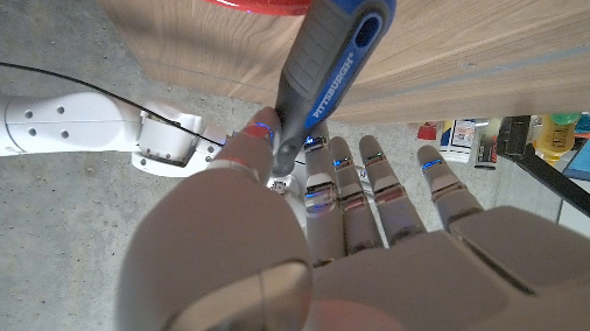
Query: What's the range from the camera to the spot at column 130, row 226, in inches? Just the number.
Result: 31.4
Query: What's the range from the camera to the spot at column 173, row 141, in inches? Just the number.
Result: 13.2
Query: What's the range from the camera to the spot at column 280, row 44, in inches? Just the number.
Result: 14.6
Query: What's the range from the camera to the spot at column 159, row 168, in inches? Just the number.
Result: 13.3
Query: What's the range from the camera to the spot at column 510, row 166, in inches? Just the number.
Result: 56.3
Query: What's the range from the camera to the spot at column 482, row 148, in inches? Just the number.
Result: 41.8
